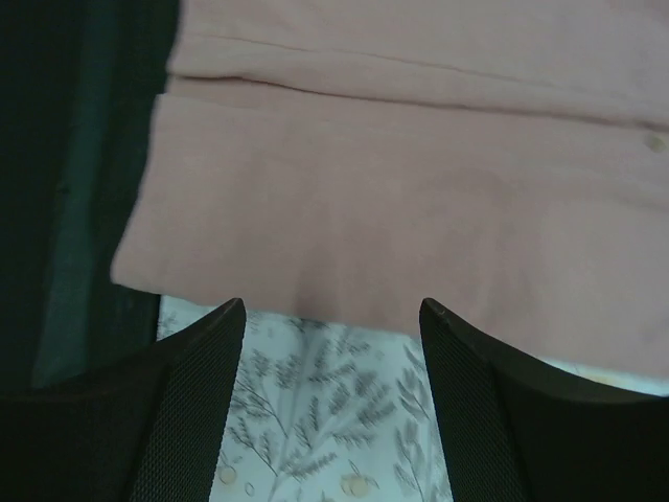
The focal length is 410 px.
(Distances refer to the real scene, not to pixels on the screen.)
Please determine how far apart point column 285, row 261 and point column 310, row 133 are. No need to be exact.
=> 3 inches
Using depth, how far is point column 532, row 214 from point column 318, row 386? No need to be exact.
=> 6 inches
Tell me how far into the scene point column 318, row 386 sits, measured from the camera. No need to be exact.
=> 9 inches
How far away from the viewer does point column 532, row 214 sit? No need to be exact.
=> 9 inches
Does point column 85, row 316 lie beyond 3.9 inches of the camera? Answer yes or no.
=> yes
